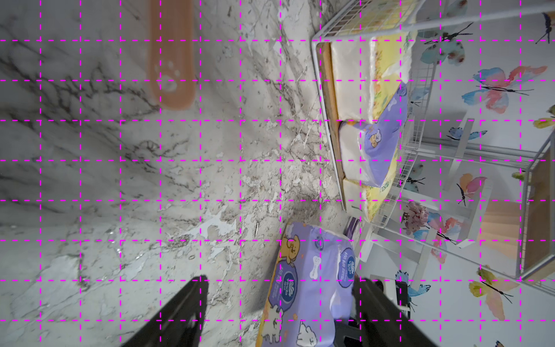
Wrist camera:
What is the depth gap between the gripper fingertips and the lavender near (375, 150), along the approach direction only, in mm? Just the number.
184
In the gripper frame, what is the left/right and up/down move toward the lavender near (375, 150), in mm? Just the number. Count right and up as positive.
(127, 0)
